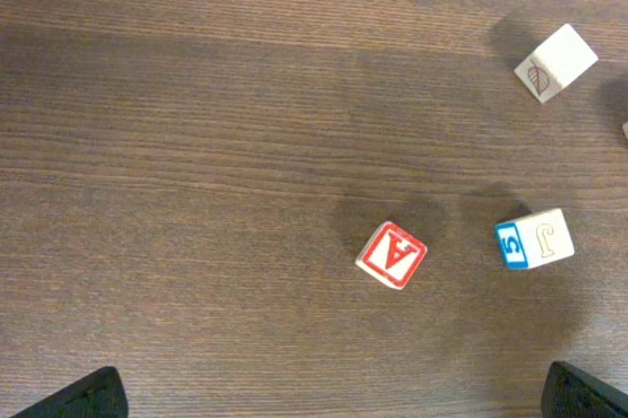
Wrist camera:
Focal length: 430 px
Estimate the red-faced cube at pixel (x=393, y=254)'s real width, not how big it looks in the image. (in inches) approximately 1.2in
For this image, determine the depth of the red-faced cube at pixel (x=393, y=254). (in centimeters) approximately 25.0cm
